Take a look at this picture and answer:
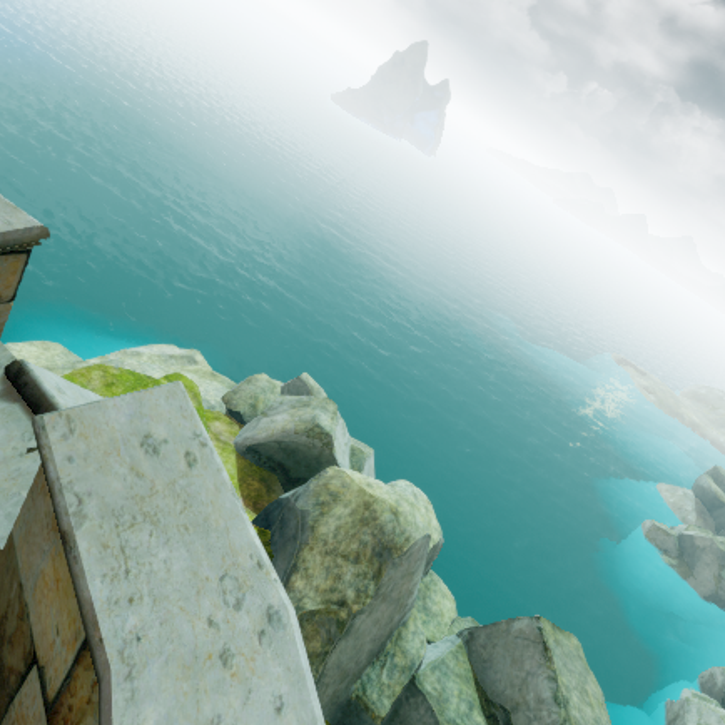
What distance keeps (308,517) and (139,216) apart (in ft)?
173

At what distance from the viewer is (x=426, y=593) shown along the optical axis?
19703 millimetres

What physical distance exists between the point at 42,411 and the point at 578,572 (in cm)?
5081

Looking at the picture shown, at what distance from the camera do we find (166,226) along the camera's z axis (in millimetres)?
60840

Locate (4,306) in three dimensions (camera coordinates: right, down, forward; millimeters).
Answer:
(-2278, -378, 3507)

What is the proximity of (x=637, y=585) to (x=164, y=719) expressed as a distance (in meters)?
50.4

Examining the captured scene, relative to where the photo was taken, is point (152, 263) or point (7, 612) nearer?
point (7, 612)

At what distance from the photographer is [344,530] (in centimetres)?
1567

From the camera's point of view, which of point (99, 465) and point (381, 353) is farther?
point (381, 353)

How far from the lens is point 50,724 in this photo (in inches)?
89.6

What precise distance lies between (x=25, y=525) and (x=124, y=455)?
0.64 metres

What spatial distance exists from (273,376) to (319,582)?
1219 inches

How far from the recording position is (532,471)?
61.8 meters

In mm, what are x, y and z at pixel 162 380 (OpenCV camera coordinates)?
(-6779, 487, 18843)

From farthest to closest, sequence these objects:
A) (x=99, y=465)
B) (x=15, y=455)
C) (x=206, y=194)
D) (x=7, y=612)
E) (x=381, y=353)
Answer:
(x=206, y=194)
(x=381, y=353)
(x=15, y=455)
(x=7, y=612)
(x=99, y=465)

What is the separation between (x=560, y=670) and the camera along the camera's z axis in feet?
54.2

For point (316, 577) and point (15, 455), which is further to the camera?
point (316, 577)

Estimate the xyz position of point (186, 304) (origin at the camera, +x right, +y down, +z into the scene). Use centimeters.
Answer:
(-1530, -527, 4723)

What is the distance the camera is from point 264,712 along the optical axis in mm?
1920

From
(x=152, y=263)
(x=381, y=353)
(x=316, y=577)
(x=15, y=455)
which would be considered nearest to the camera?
(x=15, y=455)

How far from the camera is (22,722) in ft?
8.18

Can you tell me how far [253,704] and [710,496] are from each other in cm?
6220

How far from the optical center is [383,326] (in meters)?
69.2
